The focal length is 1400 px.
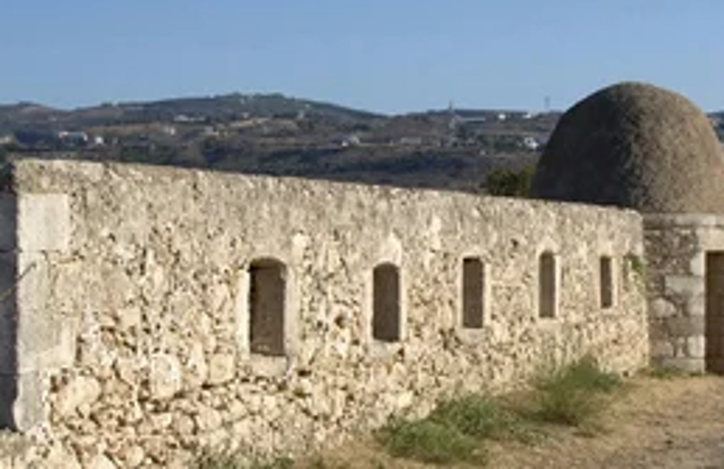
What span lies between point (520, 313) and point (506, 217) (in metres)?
0.97

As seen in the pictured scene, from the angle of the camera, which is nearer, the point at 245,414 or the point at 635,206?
the point at 245,414

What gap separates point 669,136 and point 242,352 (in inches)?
395

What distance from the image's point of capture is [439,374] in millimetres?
11220

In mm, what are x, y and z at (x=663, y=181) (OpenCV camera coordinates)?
(3635, -641, 16827)

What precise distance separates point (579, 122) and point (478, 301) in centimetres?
624

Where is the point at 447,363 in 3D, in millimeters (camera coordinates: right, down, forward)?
(699, 1053, 11378)

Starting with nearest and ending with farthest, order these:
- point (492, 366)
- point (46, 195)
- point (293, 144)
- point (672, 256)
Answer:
point (46, 195)
point (492, 366)
point (672, 256)
point (293, 144)

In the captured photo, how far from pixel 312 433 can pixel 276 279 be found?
43.0 inches

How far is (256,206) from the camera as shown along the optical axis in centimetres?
861

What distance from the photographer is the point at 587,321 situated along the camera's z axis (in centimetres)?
1464

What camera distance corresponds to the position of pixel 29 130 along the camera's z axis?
3762 cm

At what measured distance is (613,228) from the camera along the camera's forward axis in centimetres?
1548

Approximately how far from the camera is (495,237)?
1240 cm

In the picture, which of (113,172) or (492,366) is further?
(492,366)

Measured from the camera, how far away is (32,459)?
6564 millimetres

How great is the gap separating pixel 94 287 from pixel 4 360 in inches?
28.1

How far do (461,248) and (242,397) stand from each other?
12.2 feet

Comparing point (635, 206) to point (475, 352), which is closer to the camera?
point (475, 352)

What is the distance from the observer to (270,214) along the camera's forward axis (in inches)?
345

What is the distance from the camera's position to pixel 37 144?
30.7m

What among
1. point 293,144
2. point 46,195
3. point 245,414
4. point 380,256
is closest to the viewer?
point 46,195

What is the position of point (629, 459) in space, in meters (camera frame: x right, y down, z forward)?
(2.10, 1.76, 10.87)
